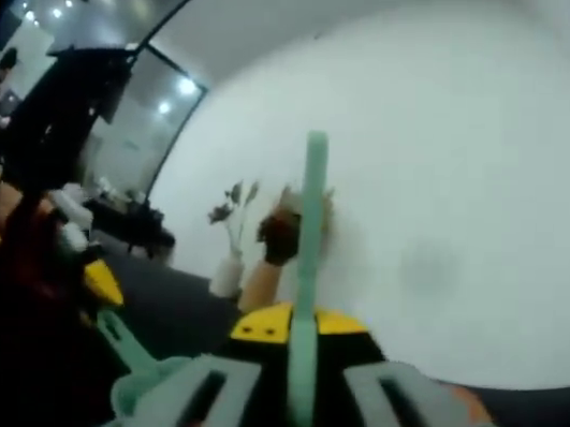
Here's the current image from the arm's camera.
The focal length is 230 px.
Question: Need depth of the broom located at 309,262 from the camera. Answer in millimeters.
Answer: 87

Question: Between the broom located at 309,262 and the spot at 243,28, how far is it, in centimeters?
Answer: 211.3

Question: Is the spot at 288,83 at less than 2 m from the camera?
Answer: Yep.

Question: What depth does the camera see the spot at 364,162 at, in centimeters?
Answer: 61.8

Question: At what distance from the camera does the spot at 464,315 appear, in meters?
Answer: 0.319

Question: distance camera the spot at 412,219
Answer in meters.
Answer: 0.473

